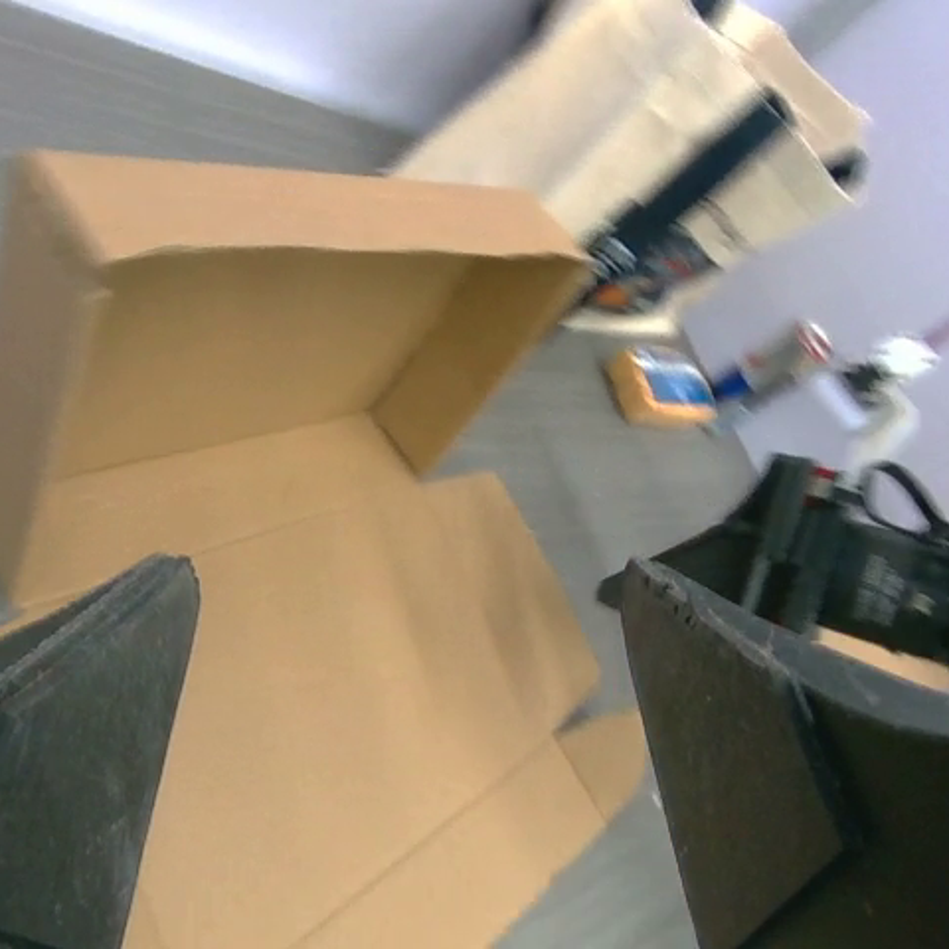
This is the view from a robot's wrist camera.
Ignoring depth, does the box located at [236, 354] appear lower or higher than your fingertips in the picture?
In the picture, the box located at [236, 354] appears higher than the fingertips.
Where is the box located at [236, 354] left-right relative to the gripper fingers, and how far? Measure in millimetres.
Something like 84 mm to the left.
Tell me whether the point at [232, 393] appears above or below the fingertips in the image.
In the image, the point at [232, 393] is above the fingertips.
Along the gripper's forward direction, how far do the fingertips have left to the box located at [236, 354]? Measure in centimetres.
Something like 19.9 cm.
